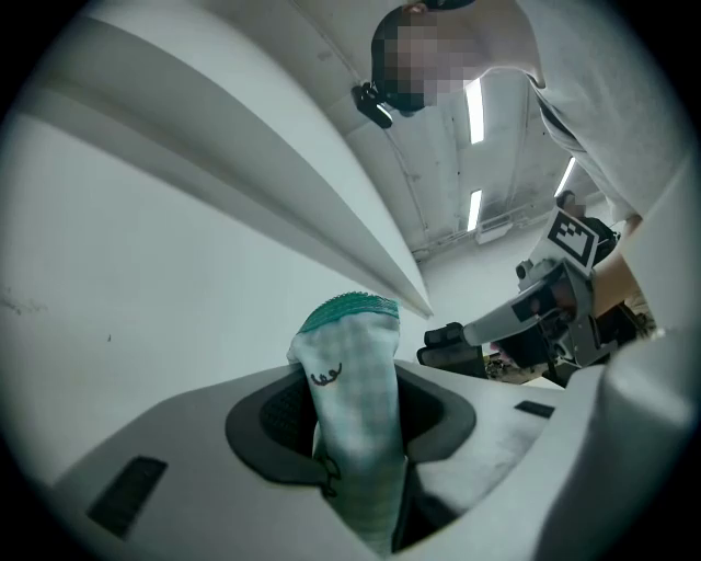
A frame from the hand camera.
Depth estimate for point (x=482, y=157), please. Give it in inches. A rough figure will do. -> About 84 inches.
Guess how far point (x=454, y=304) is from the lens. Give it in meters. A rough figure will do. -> Approximately 4.18 meters.
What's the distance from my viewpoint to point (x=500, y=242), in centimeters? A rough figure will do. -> 382 centimeters from the camera.
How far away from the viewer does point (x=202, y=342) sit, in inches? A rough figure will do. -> 8 inches, roughly.
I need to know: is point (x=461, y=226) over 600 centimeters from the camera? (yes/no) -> no
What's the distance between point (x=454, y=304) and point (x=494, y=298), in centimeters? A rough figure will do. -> ~114 centimeters
